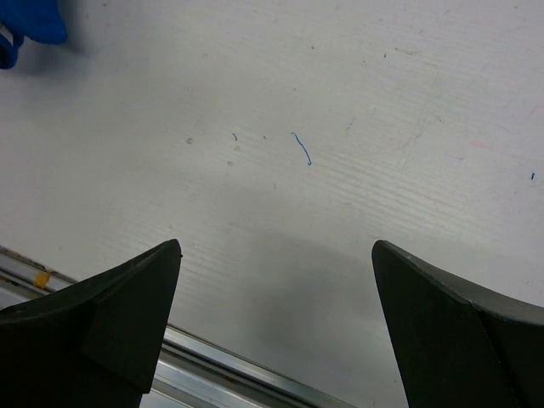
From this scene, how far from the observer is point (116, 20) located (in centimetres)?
23.6

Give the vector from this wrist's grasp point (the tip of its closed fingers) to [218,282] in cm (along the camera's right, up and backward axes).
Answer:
(-3.7, -2.8, -6.2)

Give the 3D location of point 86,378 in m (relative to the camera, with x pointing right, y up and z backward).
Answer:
(-0.046, -0.040, -0.078)

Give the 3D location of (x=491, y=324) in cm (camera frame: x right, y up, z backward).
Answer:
(4.4, -2.4, -6.8)

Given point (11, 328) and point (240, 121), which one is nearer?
point (11, 328)

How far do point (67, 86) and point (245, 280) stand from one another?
0.618ft

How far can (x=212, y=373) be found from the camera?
0.677 feet

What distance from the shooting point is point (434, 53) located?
0.205 metres

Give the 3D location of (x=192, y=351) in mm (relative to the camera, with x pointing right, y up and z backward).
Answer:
(-55, -90, -210)

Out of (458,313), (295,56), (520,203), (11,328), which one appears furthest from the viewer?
(295,56)

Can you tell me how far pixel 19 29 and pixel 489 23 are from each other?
10.95 inches

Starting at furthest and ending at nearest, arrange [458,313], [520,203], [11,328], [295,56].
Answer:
[295,56] → [520,203] → [458,313] → [11,328]

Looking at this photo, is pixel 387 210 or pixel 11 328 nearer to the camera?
pixel 11 328

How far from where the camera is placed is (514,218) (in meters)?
0.191

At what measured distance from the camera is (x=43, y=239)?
0.230m

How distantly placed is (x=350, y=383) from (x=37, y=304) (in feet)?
0.570

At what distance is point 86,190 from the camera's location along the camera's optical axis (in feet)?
0.750

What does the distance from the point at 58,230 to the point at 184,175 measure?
98 millimetres

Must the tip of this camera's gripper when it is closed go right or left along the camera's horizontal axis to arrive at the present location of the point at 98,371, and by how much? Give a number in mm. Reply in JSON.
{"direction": "left", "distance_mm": 44}

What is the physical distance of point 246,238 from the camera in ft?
0.693

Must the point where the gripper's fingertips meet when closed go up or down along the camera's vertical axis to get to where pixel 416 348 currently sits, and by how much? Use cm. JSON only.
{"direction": "down", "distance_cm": 2.6}

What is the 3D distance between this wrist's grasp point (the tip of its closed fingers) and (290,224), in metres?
0.060

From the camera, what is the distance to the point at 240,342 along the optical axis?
20.6 centimetres

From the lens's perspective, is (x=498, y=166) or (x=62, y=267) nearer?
(x=498, y=166)

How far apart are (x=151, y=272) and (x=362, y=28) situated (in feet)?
0.638

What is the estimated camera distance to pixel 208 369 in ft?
0.686

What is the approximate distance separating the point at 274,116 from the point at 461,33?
125mm
